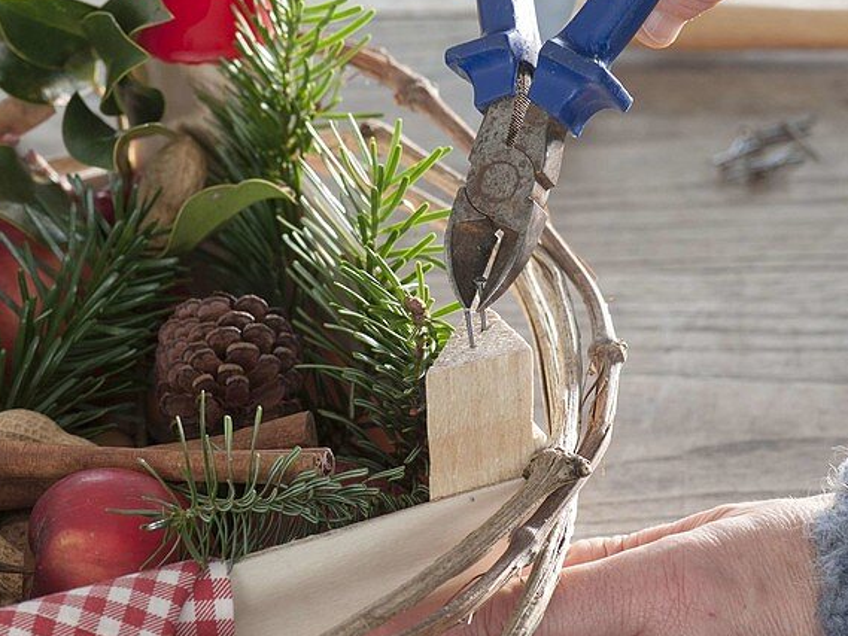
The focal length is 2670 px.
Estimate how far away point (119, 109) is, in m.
1.165
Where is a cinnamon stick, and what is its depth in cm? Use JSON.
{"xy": [0, 459], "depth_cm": 101.1}
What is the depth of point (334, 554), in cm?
95.6
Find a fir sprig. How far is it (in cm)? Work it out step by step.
Location: (370, 300)
Endpoints: (353, 125), (379, 466)
Size in pixels = sqrt((379 - 353)^2 + (466 - 125)^2) = 342 px
Real size: about 13.7 cm
Depth = focal length * real size / size in pixels = 2670 * 13.7 / 342 = 107.0 cm
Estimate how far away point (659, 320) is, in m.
1.267
